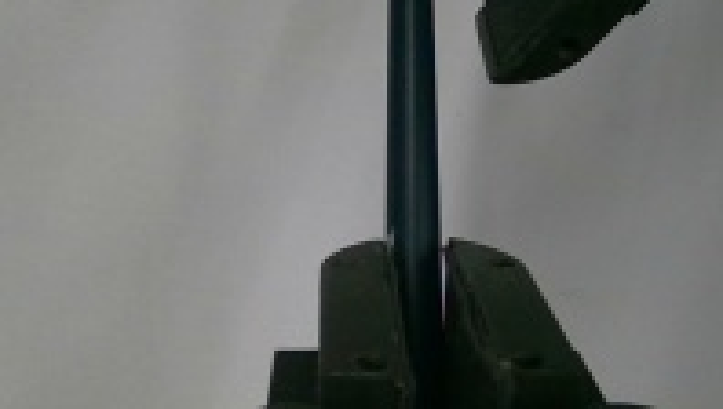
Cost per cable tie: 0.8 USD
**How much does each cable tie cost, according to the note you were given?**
Each cable tie costs 0.8 USD.

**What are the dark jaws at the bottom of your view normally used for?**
Gripping and holding objects

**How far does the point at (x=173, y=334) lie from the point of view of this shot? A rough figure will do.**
0.18 m

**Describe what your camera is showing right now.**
Dark gripper jaws sit on either side of an upright dark rod, with another dark piece at the top right and a plain greyish background.

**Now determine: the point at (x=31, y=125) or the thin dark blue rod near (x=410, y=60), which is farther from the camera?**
The point at (x=31, y=125)

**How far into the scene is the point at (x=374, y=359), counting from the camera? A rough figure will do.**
0.08 m

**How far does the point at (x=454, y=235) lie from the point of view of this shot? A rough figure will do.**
0.19 m

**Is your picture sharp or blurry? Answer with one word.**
Blurry

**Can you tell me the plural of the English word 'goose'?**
The plural of 'goose' is 'geese'.

